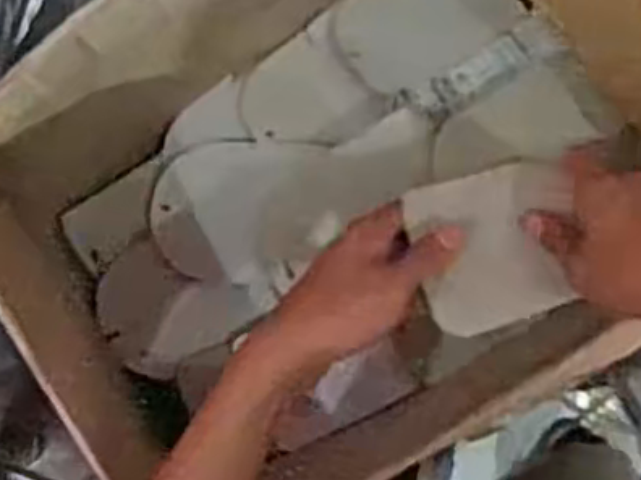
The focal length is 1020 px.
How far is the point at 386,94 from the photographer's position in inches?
33.85

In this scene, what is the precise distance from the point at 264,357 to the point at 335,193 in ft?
0.93

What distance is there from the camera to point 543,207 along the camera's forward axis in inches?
25.28

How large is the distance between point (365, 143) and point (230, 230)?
0.14 meters

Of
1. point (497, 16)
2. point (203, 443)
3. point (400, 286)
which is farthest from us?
point (497, 16)

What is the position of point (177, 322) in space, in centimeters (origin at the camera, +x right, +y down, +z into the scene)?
(-12.2, 7.0, 87.2)

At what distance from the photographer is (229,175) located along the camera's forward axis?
2.783 ft

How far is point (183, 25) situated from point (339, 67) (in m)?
0.17

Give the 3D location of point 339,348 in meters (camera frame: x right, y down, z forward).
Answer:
(0.010, 0.059, 0.565)

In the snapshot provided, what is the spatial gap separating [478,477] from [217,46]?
0.91 m

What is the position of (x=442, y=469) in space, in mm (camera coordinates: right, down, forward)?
(160, 301, 1384)

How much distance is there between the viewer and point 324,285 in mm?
591

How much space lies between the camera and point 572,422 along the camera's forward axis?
1536 millimetres

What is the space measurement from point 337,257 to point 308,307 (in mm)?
48

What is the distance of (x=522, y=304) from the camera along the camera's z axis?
0.63 meters

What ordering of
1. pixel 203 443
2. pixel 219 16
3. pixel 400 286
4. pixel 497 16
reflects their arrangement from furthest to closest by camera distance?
pixel 497 16
pixel 219 16
pixel 400 286
pixel 203 443

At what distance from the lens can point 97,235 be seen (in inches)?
36.50

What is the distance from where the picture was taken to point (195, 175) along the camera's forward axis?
2.831 feet

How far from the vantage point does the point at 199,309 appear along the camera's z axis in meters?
0.87

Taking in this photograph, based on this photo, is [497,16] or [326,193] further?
[497,16]

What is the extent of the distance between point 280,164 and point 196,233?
10.1 cm

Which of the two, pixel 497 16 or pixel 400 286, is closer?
pixel 400 286

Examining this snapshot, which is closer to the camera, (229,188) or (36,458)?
(229,188)
